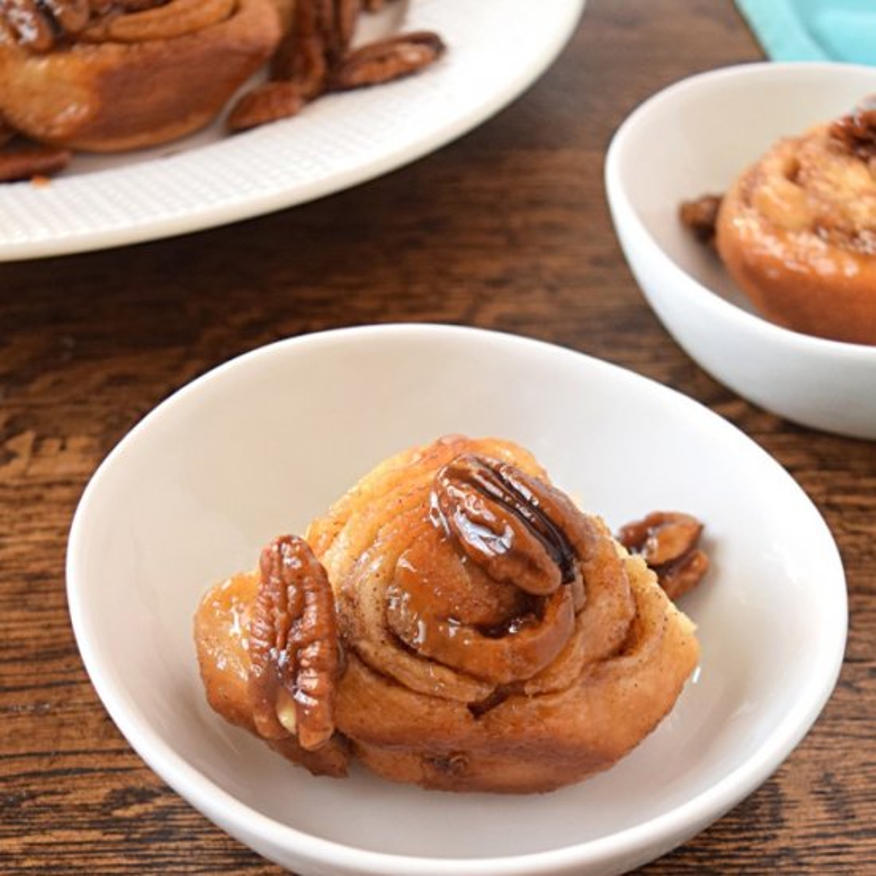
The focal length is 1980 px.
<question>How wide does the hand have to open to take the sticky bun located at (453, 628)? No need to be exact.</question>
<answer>Something like 8 cm.</answer>
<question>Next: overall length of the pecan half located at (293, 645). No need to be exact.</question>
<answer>It comes to about 3 cm.</answer>
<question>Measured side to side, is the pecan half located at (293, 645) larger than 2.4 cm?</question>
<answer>No.</answer>
